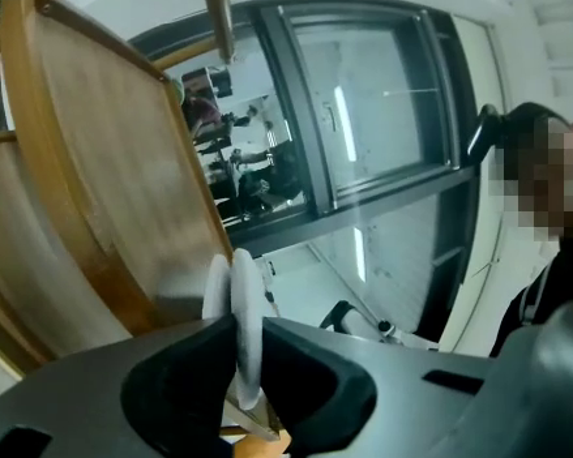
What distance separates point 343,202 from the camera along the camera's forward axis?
0.864m

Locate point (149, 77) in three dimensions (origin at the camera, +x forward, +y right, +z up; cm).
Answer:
(19.4, -18.5, 22.3)

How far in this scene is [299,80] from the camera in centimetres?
63.4

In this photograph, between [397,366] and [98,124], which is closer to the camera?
[397,366]

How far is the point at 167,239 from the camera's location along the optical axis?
166 millimetres

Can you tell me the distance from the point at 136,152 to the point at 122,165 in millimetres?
34

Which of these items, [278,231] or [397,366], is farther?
[278,231]

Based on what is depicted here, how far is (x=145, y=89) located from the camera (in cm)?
17.8

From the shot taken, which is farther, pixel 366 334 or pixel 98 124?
pixel 366 334

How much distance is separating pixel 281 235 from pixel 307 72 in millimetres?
642

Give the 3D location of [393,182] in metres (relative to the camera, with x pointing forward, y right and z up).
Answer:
(0.925, 0.522, 0.220)

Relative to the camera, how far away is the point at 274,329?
9.1cm

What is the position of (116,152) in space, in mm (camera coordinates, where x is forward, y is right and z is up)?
(111, -129, 62)

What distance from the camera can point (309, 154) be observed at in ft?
2.463

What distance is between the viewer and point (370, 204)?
865 mm

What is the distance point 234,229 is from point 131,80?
76.5 centimetres

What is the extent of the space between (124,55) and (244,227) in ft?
2.562

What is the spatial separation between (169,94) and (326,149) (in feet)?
2.047

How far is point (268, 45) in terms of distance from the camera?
595mm

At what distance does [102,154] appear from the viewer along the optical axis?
93 millimetres

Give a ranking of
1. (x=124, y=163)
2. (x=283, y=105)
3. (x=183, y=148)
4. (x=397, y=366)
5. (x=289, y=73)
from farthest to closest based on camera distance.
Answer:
(x=283, y=105) > (x=289, y=73) > (x=183, y=148) > (x=124, y=163) > (x=397, y=366)

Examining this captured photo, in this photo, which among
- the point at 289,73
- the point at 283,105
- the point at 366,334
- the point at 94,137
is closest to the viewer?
the point at 94,137

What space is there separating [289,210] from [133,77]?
0.791 meters
